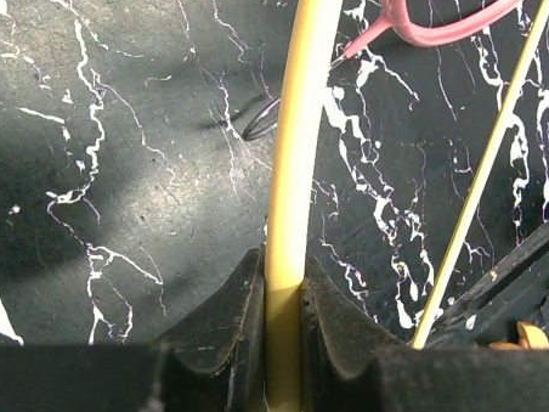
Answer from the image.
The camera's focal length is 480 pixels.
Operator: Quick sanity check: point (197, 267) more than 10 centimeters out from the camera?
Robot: Yes
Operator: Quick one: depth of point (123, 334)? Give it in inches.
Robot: Estimated at 9.2 inches.
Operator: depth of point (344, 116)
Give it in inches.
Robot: Close to 10.9 inches.
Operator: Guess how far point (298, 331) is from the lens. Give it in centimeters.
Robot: 11.4 centimeters.
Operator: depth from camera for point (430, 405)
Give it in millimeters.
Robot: Maybe 31 millimeters.
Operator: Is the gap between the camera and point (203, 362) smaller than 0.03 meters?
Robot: No
